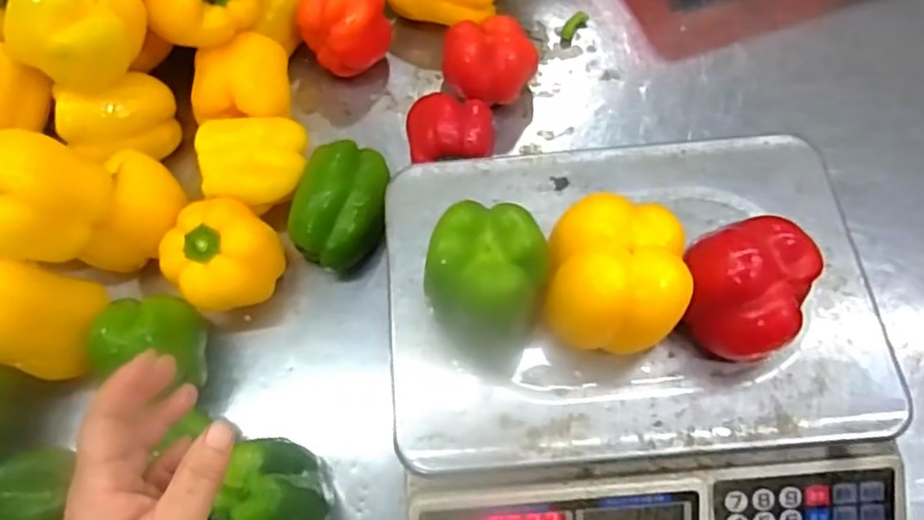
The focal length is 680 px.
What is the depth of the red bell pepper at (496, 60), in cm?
64.1
